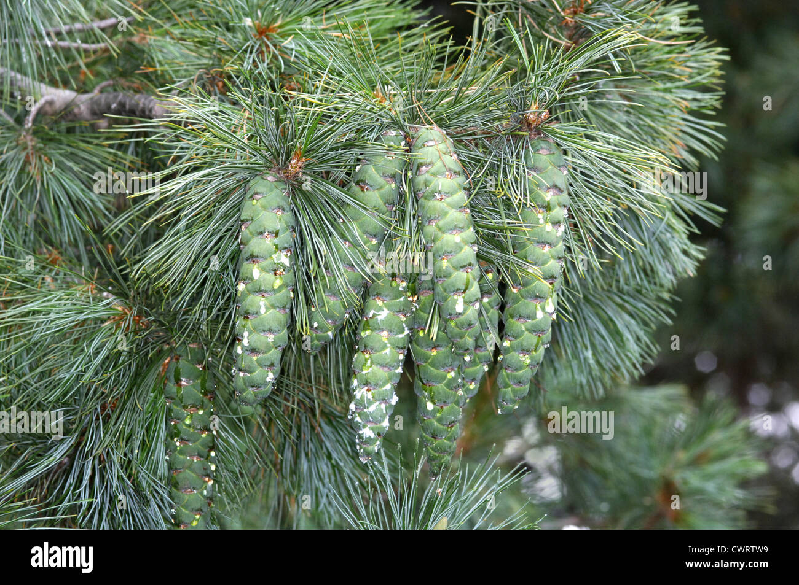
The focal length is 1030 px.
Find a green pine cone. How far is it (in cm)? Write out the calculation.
Position in the image: (533, 286)
Edge pixels: (511, 411), (552, 143)
Apparent span = sqrt((552 - 511)**2 + (411 - 143)**2) = 271 px
Physical span ~ 16.5 cm
Distance from the camera = focal length * physical span / apparent span = 1030 * 16.5 / 271 = 62.7 cm
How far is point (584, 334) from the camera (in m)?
0.817
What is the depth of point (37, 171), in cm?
81.2
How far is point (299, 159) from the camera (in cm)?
63.5
